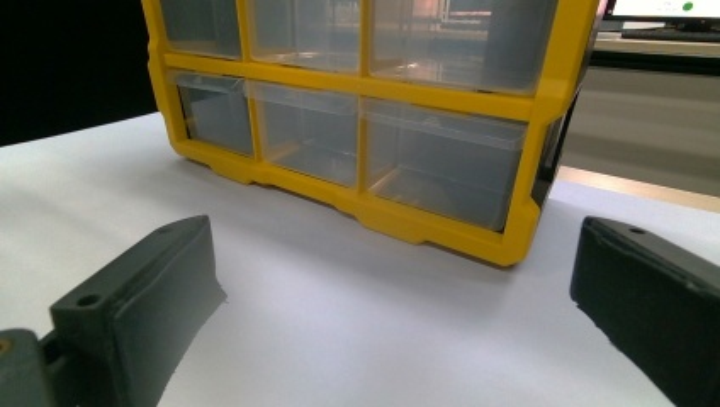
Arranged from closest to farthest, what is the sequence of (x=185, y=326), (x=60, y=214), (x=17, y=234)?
(x=185, y=326)
(x=17, y=234)
(x=60, y=214)

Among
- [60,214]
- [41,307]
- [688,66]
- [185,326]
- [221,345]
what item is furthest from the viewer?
[688,66]

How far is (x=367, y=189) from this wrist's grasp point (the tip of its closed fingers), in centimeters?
20.0

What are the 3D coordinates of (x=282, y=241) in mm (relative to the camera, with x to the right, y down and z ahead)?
(-61, 31, 295)

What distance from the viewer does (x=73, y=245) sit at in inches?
11.27

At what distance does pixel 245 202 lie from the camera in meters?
0.349

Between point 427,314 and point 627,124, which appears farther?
point 627,124

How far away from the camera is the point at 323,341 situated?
20.9 cm

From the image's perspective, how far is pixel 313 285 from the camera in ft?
0.818

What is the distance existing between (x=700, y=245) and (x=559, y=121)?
0.177 m

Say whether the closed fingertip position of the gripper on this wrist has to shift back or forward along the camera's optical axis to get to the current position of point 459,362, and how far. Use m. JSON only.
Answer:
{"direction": "forward", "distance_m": 0.086}

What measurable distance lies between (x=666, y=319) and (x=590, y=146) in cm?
112.3

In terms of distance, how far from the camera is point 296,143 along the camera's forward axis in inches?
13.38

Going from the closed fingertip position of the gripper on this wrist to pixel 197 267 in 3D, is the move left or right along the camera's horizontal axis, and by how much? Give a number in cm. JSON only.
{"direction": "left", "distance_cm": 4.5}

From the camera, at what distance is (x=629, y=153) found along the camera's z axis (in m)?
0.961

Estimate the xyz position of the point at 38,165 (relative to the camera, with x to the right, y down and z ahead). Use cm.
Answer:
(-36.5, -4.3, 41.7)

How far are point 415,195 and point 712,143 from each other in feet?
3.316

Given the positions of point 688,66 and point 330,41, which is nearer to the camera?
point 330,41

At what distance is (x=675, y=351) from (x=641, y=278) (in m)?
0.013

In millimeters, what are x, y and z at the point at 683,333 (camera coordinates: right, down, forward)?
(55, 22, 62)

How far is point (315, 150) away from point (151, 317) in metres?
0.273

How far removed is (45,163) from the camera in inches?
16.54

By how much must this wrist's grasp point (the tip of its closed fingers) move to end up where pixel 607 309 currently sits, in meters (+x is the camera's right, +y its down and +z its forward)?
(0.043, 0.016, -0.036)

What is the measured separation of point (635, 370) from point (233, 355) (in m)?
0.216

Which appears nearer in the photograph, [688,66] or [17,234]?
[17,234]

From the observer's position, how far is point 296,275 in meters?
0.258

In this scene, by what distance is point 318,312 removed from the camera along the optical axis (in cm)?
22.8
